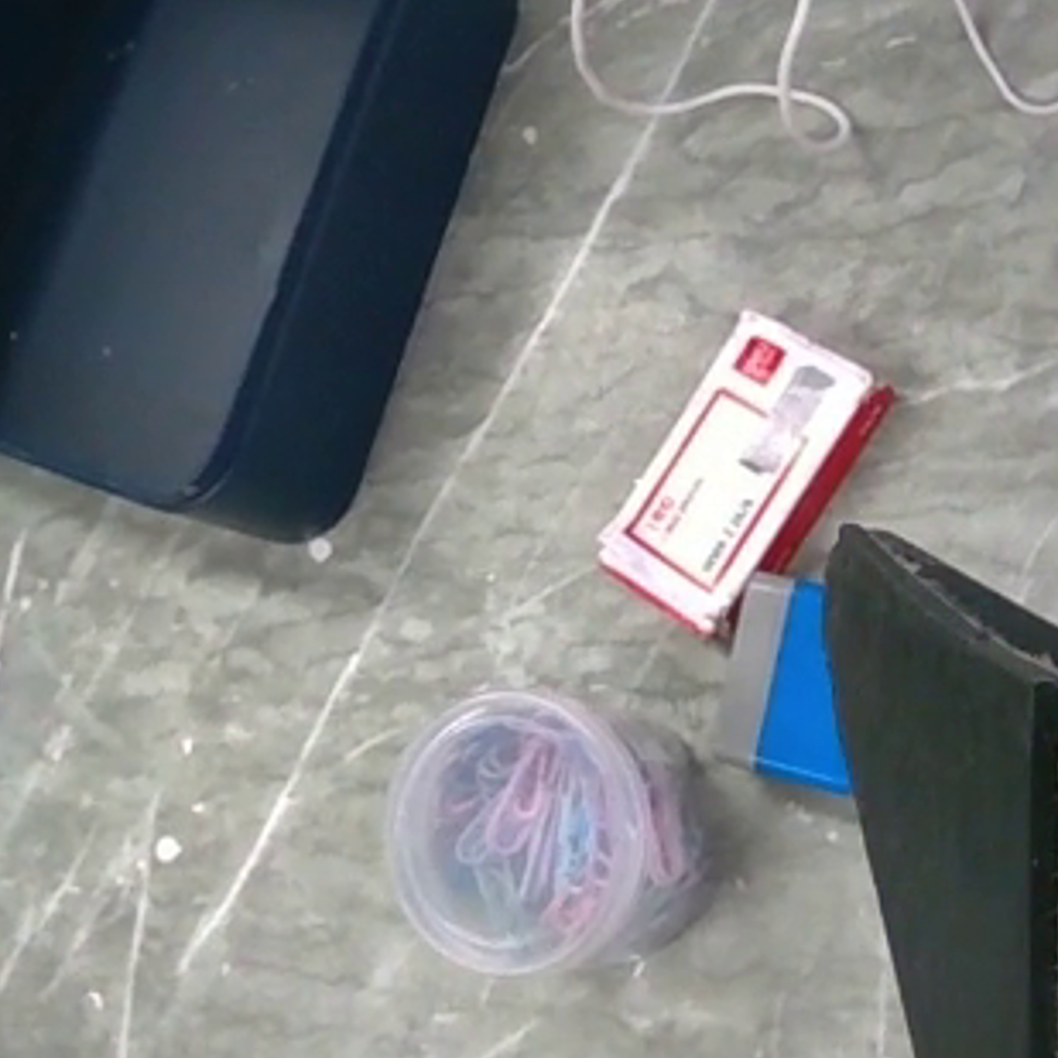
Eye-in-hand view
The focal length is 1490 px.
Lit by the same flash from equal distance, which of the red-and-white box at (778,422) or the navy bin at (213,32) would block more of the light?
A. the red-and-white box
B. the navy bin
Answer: B
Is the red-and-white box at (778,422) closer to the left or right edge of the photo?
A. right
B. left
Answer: A
